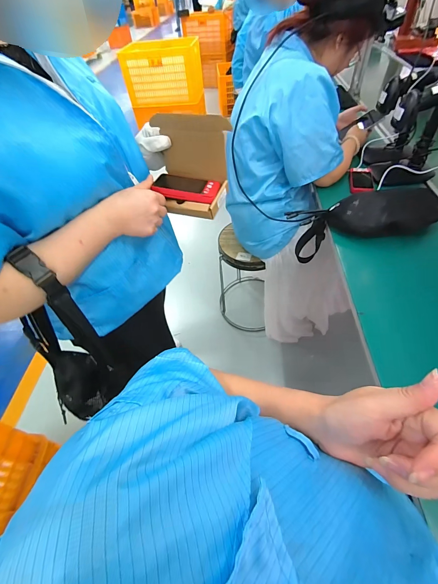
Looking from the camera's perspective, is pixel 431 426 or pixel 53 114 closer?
pixel 431 426

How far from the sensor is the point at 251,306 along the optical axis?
4.822 ft

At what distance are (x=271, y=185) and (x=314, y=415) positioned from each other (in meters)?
0.780

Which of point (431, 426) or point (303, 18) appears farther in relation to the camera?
point (303, 18)

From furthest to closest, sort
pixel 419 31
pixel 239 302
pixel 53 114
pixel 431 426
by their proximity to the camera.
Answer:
pixel 419 31, pixel 239 302, pixel 53 114, pixel 431 426

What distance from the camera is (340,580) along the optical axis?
0.160m

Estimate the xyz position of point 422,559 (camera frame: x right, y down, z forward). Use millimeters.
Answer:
(153, 201, 205)

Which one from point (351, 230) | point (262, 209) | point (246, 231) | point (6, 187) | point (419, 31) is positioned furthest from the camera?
point (419, 31)

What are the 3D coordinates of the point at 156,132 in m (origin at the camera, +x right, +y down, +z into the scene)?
(-0.116, -0.295, 0.503)

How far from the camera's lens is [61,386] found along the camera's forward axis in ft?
1.844

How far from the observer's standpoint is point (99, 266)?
1.561 feet

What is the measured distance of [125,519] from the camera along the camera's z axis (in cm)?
12.8

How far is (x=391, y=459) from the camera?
0.209m

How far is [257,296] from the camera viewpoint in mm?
1499

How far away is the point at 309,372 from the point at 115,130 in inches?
45.73

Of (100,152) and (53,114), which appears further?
(100,152)

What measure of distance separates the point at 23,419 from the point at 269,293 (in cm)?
124.1

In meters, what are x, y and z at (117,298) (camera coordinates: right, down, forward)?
(-0.194, 0.012, 0.520)

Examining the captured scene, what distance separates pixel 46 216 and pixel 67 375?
1.123 ft

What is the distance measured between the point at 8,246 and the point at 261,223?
29.24 inches

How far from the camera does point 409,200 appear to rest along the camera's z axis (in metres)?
0.655

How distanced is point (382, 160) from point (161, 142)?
2.943ft

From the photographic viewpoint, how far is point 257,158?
2.734 feet
